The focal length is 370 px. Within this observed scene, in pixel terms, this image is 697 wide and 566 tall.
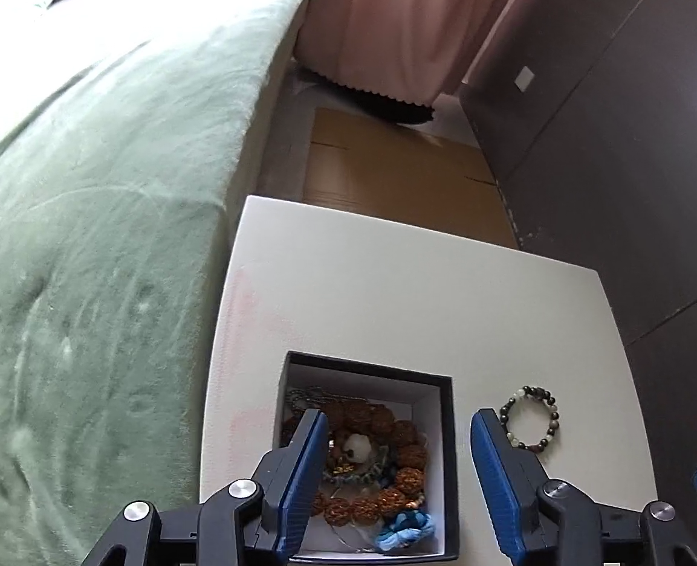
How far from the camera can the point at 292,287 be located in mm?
296

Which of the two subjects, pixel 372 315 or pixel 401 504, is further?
pixel 372 315

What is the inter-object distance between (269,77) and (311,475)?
62.5 cm

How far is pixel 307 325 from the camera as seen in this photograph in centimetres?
28.2

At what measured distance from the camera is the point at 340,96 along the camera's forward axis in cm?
134.5

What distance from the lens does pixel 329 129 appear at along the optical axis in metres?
1.197

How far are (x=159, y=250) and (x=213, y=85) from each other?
0.985 feet

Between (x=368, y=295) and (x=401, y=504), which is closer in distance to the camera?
(x=401, y=504)

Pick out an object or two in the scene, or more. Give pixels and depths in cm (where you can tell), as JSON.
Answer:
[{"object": "black jewelry box", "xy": [449, 464], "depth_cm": 19.5}, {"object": "green blanket", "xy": [61, 235]}, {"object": "white table", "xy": [395, 289], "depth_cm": 32.2}, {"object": "dark wardrobe", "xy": [696, 112]}]

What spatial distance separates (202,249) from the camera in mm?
299

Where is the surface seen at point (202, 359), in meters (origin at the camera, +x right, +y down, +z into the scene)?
(-0.108, 0.053, 0.254)

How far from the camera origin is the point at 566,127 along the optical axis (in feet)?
2.986

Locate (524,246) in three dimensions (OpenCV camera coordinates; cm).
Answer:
(54.8, -12.6, 107.6)

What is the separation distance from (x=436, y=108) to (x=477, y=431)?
1.666 metres

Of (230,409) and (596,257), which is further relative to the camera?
(596,257)

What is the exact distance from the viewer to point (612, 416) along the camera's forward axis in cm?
29.9

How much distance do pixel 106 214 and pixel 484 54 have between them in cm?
173.7

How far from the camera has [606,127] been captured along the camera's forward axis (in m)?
0.753
